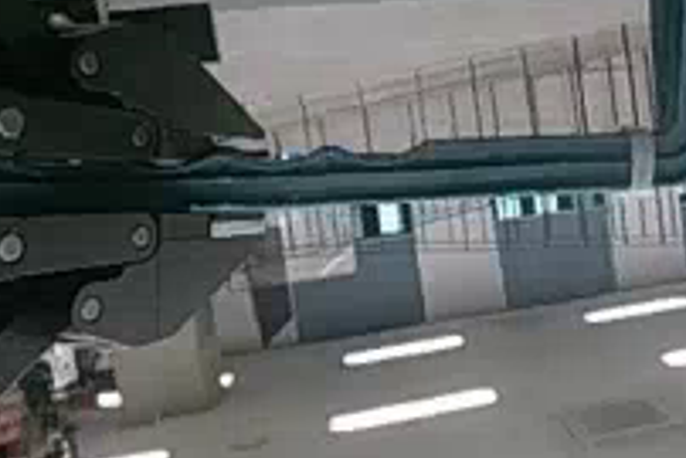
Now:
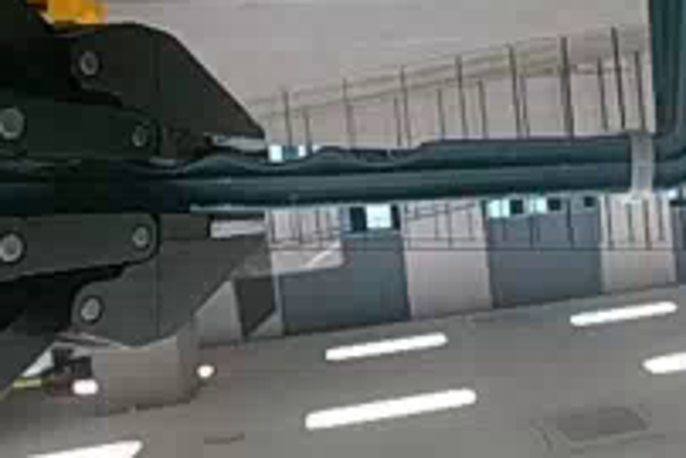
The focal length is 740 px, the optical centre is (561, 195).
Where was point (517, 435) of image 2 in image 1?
[541, 432]
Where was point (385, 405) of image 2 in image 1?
[407, 407]
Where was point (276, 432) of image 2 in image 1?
[301, 437]
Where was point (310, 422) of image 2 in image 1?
[334, 426]
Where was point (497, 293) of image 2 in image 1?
[512, 293]
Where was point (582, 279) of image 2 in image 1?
[596, 277]
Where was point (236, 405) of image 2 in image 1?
[259, 412]
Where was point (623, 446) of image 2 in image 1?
[646, 439]
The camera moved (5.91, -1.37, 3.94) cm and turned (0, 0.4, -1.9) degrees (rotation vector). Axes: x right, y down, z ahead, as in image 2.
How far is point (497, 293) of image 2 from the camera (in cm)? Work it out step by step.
Same point in image 1: (512, 293)
Lens distortion: small
With the camera's turn undone = (512, 293) rotated by (0, -0.4, 1.9) degrees = (504, 291)
Parallax in x = 504 - 497 = 7 px, too small to triangulate
Estimated depth ≈ 844.6 cm
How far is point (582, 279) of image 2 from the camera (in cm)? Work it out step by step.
Same point in image 1: (596, 277)
Lens distortion: small
With the camera's turn undone = (596, 277) rotated by (0, -0.4, 1.9) degrees = (588, 278)
Parallax in x = 588 - 582 = 6 px, too small to triangulate
Estimated depth ≈ 857.2 cm
